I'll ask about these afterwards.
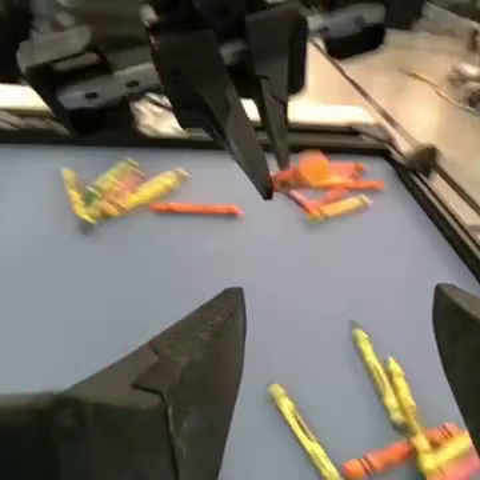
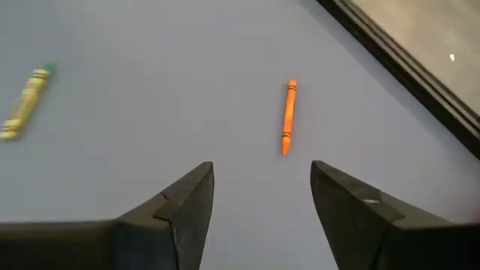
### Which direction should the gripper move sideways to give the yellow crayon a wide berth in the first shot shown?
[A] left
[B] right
[A] left

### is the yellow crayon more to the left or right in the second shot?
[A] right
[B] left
[B] left

